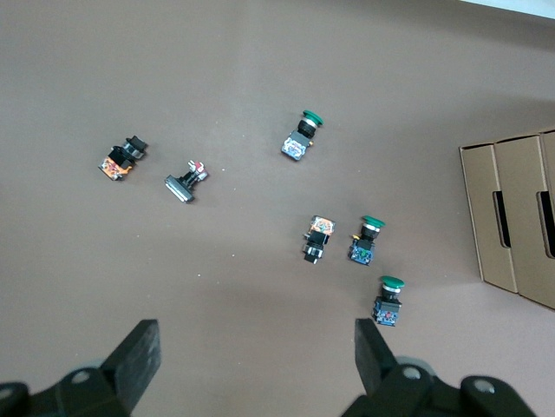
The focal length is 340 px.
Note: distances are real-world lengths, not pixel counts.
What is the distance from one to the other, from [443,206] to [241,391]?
475 millimetres

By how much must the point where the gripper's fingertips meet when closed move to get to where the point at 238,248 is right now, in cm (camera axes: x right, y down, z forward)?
(-5.8, 0.4, 40.4)

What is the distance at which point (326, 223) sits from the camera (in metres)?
0.548

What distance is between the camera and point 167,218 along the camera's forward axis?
0.561 m

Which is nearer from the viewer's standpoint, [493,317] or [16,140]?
[16,140]

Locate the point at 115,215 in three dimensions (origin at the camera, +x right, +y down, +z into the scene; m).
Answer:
(-0.274, 0.010, 0.558)

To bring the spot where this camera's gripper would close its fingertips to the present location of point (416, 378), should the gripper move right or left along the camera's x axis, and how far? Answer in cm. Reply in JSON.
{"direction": "right", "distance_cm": 5.3}

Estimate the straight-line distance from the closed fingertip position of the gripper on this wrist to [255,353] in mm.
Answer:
457

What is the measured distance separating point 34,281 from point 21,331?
0.090 meters

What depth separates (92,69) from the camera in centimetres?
54.2

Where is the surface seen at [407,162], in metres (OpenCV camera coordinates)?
(0.216, -0.080, 0.568)

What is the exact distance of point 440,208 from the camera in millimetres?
575

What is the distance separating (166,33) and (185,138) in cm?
17.2

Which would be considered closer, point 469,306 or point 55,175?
point 55,175

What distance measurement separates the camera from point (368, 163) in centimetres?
56.6

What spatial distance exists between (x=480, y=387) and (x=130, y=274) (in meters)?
0.564

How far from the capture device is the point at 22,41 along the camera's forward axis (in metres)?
0.536

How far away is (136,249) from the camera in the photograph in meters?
0.562

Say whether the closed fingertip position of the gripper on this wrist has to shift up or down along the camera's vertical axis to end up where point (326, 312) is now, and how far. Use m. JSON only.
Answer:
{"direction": "down", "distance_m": 0.117}

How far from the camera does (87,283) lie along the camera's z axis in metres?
0.563

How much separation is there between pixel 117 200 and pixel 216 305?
242mm

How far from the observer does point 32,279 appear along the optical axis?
1.836 ft

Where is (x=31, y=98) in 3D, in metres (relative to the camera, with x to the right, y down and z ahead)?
(-0.404, -0.181, 0.542)

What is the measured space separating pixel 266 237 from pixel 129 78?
0.345 metres
